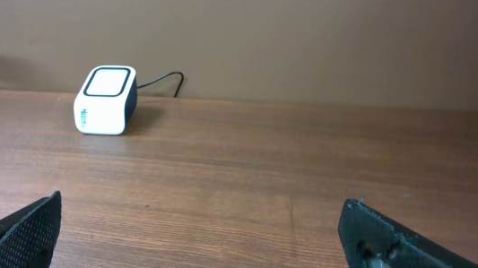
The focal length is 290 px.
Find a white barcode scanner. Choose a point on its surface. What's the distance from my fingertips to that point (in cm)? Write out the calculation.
Where the fingertips would meet: at (199, 212), depth ~ 9.5 cm
White barcode scanner: at (106, 100), depth ~ 48.6 cm
Ahead = object depth - fingertip depth = 48.6 - 9.5 = 39.1 cm
Right of the fingertips ~ -15.6 cm
Down from the fingertips ~ -4.3 cm
Total distance = sqrt(ahead**2 + right**2 + down**2) = sqrt(39.1**2 + (-15.6)**2 + (-4.3)**2) = 42.3 cm
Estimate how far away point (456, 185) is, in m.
0.382
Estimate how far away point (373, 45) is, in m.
0.546
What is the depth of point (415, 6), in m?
0.509
